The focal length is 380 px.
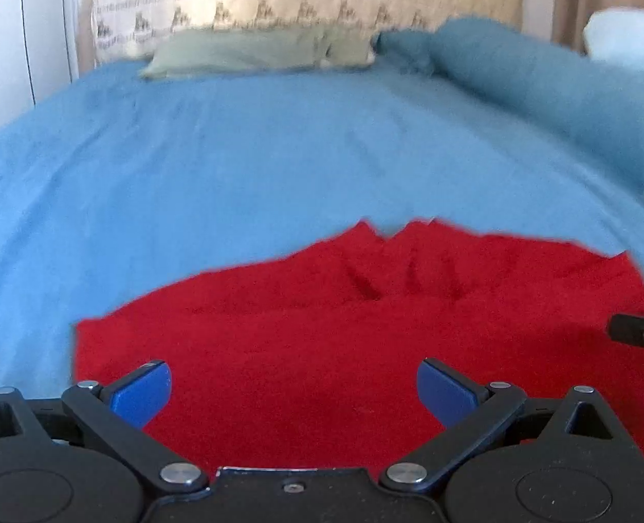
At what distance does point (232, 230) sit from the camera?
1.005 ft

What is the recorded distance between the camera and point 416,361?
20.3 centimetres

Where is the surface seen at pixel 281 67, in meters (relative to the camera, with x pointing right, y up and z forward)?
(-0.104, 0.543, 0.968)

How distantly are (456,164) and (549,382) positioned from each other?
0.335 m

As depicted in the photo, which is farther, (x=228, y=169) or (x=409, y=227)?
(x=228, y=169)

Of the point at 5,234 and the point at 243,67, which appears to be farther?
the point at 243,67

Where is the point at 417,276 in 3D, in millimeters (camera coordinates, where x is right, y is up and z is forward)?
(67, -10, 265)

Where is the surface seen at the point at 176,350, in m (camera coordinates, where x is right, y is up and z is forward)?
(-0.081, -0.049, 0.198)

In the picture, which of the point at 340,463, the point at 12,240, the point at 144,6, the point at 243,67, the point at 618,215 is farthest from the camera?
the point at 144,6

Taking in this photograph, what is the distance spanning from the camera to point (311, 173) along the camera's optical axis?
0.407 metres

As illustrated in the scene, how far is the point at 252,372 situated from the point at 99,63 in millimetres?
1540

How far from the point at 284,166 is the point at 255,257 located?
17.7cm

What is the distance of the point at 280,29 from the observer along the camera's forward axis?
1.056m

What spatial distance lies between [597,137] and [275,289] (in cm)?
63.3

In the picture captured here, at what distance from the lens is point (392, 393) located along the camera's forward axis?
0.185 metres

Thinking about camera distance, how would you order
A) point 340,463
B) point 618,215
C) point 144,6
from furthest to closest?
point 144,6 → point 618,215 → point 340,463

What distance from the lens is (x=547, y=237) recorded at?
333 mm

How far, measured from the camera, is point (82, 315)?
21.3 centimetres

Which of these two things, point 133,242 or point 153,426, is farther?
point 133,242

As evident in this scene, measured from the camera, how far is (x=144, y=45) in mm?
1176

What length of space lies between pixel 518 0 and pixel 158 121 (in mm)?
1662

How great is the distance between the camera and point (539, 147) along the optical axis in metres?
0.550

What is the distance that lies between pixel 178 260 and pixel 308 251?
0.321 feet
